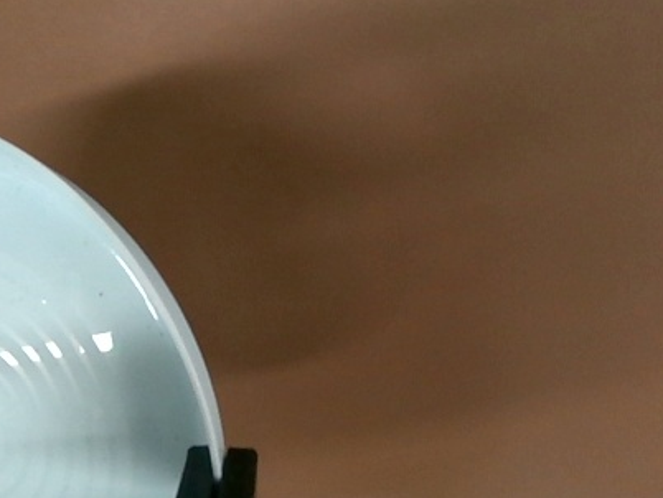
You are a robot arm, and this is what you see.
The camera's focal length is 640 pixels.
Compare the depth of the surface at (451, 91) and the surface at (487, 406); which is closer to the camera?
the surface at (451, 91)
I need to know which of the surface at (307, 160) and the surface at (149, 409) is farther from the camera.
the surface at (307, 160)
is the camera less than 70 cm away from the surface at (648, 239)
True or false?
true
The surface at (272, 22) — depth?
about 33.6 cm
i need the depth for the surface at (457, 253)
about 39.3 cm
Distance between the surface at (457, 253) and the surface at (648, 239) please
about 11.2 cm
